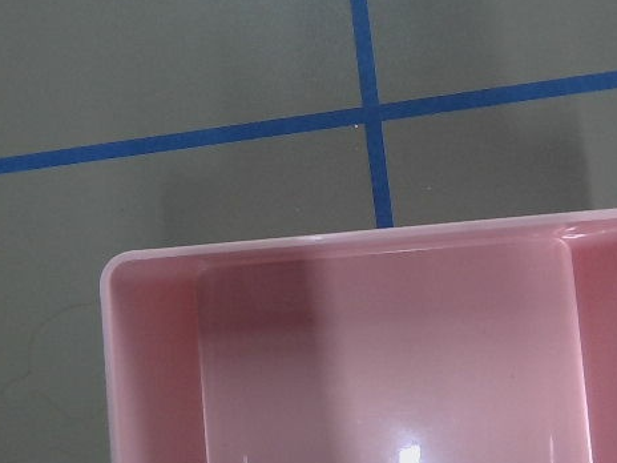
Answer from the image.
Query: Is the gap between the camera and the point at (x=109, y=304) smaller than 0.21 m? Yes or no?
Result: no
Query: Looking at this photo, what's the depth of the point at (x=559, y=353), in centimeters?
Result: The point at (x=559, y=353) sits about 35.0 cm away.
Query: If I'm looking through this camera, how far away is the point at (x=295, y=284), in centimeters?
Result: It's about 37.1 cm away.
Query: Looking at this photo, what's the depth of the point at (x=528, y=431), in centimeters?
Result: About 35.0 cm from the camera.
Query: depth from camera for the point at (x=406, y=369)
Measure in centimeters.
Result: The camera is 36.0 cm from the point at (x=406, y=369).
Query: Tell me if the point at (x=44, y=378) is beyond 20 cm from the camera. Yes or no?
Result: yes
